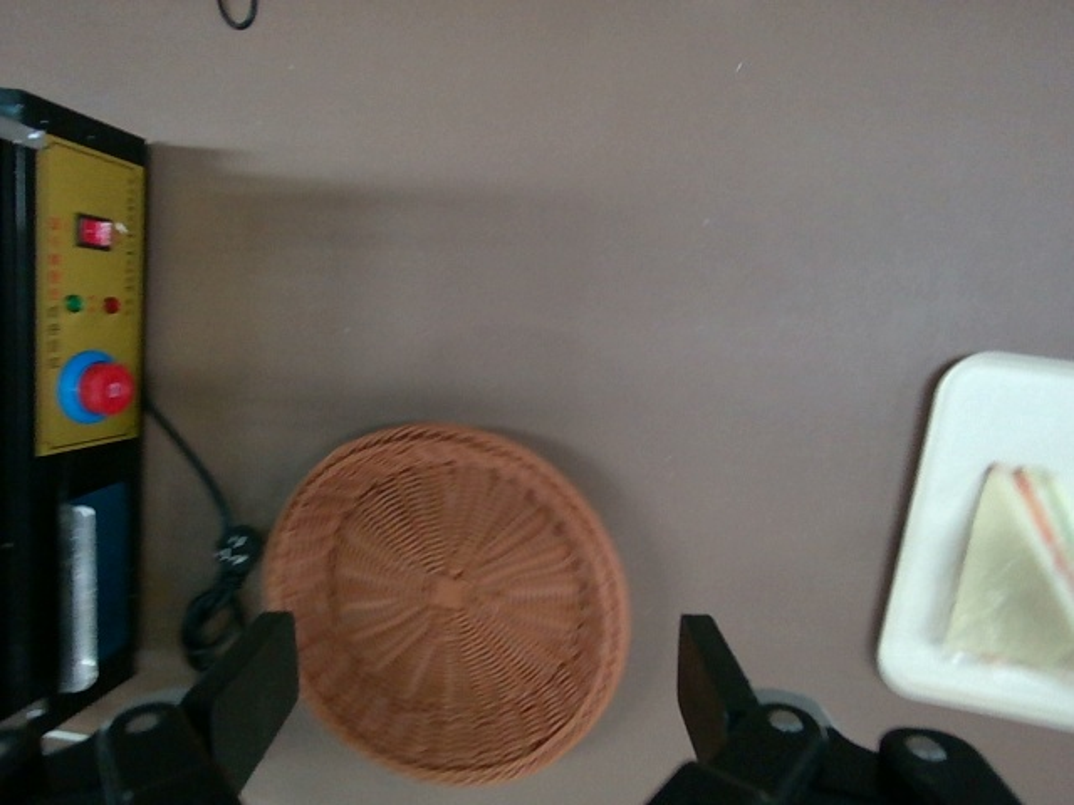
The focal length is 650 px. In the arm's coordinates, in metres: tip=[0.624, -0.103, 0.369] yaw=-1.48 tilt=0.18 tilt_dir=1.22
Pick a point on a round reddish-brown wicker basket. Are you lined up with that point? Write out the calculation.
Round reddish-brown wicker basket: at (445, 571)
Where the gripper would land: (598, 435)
Gap right in the picture ≈ -0.128 m
Gap up in the picture ≈ -0.113 m
Picture right, in the arm's axes = (cos(yaw), sin(yaw)) = (cos(-1.48), sin(-1.48)) = (0.091, -0.996)
Picture up, in the arm's axes = (-sin(yaw), cos(yaw)) = (0.996, 0.091)
Move = gap right × picture right + gap up × picture up = -0.128 × (0.091, -0.996) + (-0.113) × (0.996, 0.091) = (-0.124, 0.117) m
New position = tip + move = (0.624, -0.103) + (-0.124, 0.117) = (0.500, 0.014) m
Distance to move = √((-0.124)² + 0.117²) = 0.170 m
Lined up (within 0.02 m)? 0.170 ≥ 0.02, so no
